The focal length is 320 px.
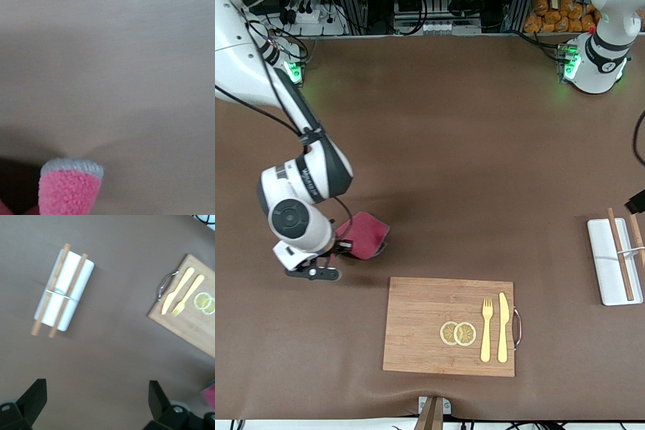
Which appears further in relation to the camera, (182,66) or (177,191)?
(177,191)

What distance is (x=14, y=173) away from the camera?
8.01 inches

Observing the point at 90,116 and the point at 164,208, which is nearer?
the point at 90,116

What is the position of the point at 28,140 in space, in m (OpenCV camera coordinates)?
(-0.050, 0.021, 0.199)

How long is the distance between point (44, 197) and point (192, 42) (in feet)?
0.423

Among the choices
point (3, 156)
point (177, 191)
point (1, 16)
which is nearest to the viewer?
point (1, 16)

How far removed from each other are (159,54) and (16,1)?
0.297ft

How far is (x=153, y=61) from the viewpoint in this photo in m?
0.198

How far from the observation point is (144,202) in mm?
221

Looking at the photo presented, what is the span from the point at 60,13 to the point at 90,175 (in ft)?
0.321

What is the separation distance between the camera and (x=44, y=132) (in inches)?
7.85

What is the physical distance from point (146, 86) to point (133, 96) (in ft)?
0.034

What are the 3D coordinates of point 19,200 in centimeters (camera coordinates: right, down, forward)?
(-5.8, 6.1, 20.8)

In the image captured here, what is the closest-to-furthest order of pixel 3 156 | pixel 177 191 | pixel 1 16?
1. pixel 1 16
2. pixel 3 156
3. pixel 177 191

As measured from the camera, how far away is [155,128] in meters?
0.209

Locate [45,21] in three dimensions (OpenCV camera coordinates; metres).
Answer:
(-0.036, -0.050, 0.184)

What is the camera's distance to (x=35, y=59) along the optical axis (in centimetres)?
18.8

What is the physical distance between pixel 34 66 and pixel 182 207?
0.139m

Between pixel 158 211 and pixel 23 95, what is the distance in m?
0.121

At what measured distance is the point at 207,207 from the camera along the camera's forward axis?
0.751 ft

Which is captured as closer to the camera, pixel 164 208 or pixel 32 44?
pixel 32 44

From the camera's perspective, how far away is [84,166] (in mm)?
138

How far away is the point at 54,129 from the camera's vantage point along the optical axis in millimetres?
200
